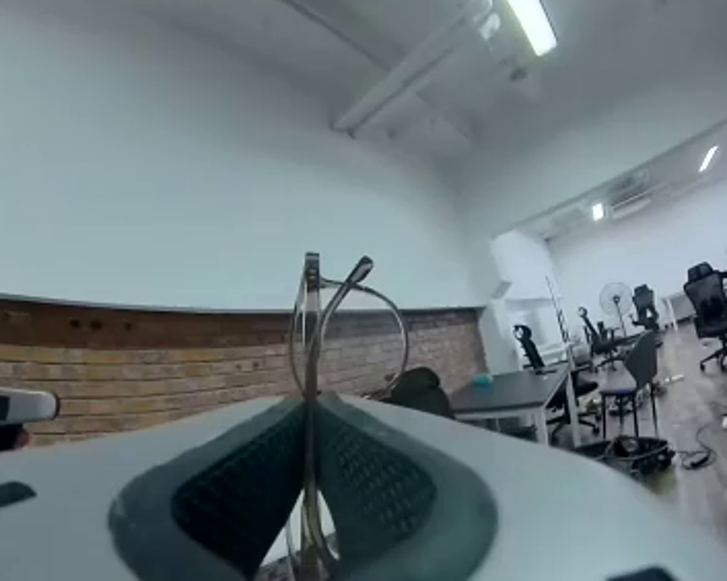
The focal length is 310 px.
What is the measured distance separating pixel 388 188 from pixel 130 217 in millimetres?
1829

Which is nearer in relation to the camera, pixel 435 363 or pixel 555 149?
pixel 435 363

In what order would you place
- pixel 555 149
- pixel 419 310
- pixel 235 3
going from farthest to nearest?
pixel 555 149
pixel 419 310
pixel 235 3

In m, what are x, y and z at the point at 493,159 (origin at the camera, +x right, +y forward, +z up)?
(1.397, 3.016, 1.322)

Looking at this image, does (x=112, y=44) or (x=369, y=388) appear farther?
(x=369, y=388)

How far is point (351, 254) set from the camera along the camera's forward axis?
1782 millimetres

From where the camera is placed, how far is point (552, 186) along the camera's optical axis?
2.646 metres

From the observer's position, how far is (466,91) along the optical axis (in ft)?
7.829

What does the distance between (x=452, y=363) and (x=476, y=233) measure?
1399 millimetres

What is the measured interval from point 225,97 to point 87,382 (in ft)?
4.910

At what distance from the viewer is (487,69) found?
2.151 meters

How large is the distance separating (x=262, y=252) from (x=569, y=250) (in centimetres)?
483.0

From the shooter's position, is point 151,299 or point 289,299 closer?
point 151,299

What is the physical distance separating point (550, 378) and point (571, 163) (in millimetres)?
1887

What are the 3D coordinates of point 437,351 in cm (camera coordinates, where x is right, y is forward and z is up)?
(56.6, 240.9, -46.7)

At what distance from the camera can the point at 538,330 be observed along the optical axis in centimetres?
389.5

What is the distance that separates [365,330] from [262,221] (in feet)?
2.952

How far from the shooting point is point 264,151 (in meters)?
1.491

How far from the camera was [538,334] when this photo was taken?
3872 mm

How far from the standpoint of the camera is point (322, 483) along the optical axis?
11.1 cm

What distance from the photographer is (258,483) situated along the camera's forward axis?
8.7cm

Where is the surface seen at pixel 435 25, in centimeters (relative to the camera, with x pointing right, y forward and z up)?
(61.1, 182.1, 192.7)

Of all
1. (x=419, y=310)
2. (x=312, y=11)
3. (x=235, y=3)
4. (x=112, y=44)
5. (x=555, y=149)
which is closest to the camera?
(x=112, y=44)
